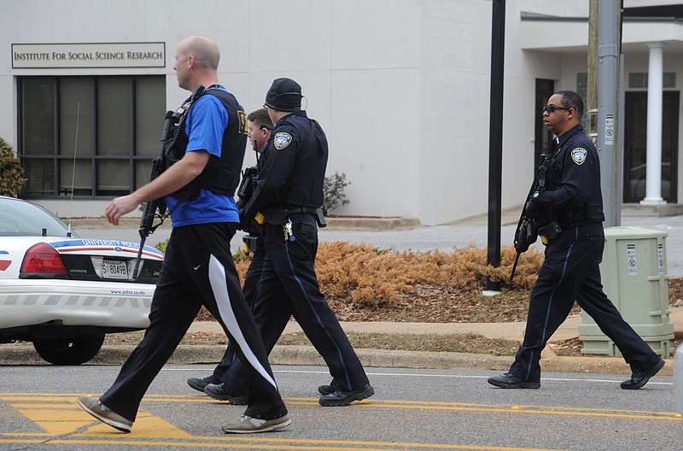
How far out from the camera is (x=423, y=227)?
142 feet

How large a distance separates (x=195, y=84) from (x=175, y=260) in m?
0.90

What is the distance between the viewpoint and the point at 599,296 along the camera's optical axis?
1489 cm

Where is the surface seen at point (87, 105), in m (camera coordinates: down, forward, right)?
(-2.70, 49.19, -5.71)

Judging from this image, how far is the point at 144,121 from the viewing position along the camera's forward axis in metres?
48.7

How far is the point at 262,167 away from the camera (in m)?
12.6

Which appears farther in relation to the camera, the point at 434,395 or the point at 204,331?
the point at 204,331

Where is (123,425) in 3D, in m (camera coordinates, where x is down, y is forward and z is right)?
(0.99, 10.81, -1.08)

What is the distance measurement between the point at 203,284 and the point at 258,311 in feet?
7.67

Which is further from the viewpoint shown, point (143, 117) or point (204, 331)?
point (143, 117)

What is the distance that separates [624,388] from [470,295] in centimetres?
951

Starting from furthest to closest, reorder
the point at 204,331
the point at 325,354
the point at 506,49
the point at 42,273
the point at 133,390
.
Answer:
the point at 506,49 > the point at 204,331 > the point at 42,273 > the point at 325,354 > the point at 133,390

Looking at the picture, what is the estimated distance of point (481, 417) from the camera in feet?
40.4

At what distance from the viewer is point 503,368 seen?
17.2 metres

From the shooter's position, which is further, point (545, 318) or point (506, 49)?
point (506, 49)

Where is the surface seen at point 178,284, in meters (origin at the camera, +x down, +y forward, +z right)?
(0.29, 11.02, -0.82)

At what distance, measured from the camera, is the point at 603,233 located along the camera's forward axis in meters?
14.6

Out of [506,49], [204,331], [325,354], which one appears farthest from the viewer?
[506,49]

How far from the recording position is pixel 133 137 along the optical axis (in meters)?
48.6

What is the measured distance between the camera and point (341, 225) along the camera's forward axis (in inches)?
1661

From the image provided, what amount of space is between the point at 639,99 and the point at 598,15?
3103cm

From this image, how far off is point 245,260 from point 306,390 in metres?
11.7

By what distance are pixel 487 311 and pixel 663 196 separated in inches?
1080
